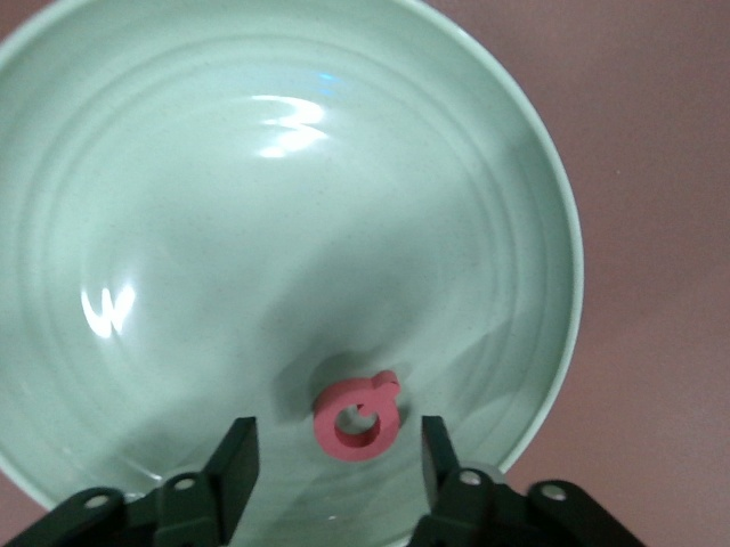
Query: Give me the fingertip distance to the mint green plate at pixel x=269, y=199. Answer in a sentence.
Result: Right now, the mint green plate at pixel x=269, y=199 is 0.089 meters from the gripper tips.
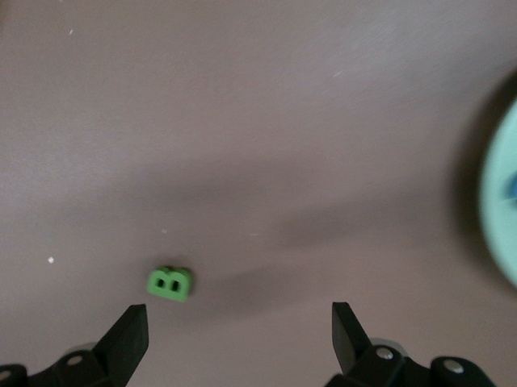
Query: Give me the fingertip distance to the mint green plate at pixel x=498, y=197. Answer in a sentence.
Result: Right now, the mint green plate at pixel x=498, y=197 is 0.173 meters from the gripper tips.
